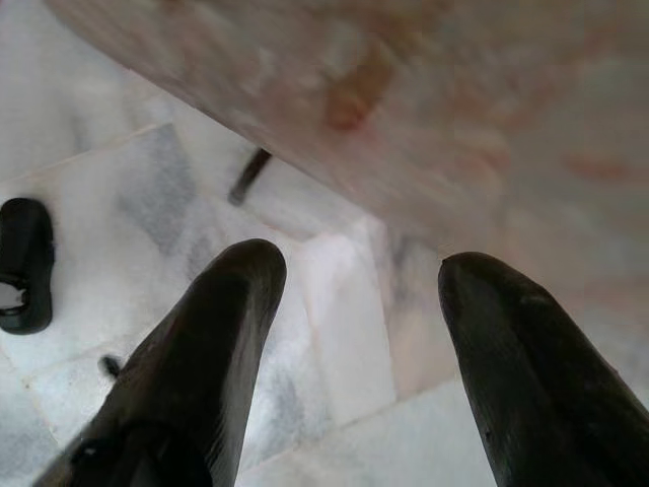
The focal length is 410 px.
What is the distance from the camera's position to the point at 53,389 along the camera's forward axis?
588 millimetres

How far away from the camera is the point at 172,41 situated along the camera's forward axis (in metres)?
0.22

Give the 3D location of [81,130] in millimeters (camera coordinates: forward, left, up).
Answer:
(578, 349, 156)

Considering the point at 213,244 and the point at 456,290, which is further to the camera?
the point at 213,244

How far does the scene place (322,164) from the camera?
11.74 inches

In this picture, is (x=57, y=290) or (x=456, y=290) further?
(x=57, y=290)

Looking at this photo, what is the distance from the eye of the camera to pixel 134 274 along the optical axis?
1.963 feet

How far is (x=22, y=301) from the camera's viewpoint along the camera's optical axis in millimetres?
549

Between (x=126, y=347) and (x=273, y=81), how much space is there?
539mm

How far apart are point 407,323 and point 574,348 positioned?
24.69 inches

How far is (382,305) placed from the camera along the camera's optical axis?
0.66 meters

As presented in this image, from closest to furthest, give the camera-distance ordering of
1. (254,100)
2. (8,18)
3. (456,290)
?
(456,290)
(254,100)
(8,18)

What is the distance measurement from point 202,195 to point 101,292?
0.21m

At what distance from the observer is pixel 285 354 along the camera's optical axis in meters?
0.64

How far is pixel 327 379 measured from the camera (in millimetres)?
655

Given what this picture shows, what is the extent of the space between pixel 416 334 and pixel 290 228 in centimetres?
27.6

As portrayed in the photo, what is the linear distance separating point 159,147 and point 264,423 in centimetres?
46.1

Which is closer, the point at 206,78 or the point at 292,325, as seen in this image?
the point at 206,78

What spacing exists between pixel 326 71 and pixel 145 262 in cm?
51.6

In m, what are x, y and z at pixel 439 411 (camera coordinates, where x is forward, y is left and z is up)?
(0.687, -0.203, -0.300)

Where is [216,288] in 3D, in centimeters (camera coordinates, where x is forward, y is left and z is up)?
(7.2, 1.9, -0.9)

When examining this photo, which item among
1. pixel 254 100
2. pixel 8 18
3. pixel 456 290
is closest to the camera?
pixel 456 290

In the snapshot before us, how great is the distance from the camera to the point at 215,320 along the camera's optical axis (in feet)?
0.22
